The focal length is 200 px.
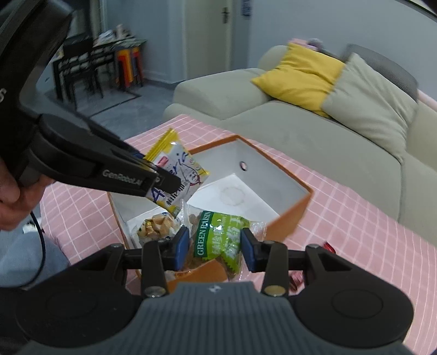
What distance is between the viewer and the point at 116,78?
2.301m

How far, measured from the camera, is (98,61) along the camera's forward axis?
2.269 m

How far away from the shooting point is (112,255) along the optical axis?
0.254 ft

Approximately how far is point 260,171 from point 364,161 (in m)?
0.458

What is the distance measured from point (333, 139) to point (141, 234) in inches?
27.87

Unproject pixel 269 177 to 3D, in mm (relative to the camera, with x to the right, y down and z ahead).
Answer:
(109, -13, 407)

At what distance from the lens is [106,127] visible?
157.5 centimetres

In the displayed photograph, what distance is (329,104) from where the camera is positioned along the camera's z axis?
739mm

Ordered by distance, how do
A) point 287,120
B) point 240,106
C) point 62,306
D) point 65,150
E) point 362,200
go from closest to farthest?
point 62,306, point 65,150, point 362,200, point 287,120, point 240,106

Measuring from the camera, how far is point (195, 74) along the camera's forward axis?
7.783 feet

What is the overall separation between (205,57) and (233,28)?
25.12 inches

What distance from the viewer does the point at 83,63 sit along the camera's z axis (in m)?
2.038

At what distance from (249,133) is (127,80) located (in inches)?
87.81

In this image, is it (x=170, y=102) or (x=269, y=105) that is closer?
(x=269, y=105)

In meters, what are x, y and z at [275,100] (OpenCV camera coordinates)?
(0.303, -0.428, 0.953)

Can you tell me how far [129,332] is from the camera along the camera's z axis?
3.7cm

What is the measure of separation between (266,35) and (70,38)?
3354mm

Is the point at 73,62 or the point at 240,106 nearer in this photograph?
the point at 240,106

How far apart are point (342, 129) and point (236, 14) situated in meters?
2.521

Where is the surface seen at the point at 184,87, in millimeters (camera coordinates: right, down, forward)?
(-145, -440, 855)

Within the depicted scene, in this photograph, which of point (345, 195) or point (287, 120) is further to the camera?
point (287, 120)

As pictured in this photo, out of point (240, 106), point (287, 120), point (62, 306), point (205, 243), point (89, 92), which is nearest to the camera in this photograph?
point (62, 306)

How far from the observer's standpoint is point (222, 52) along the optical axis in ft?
8.131
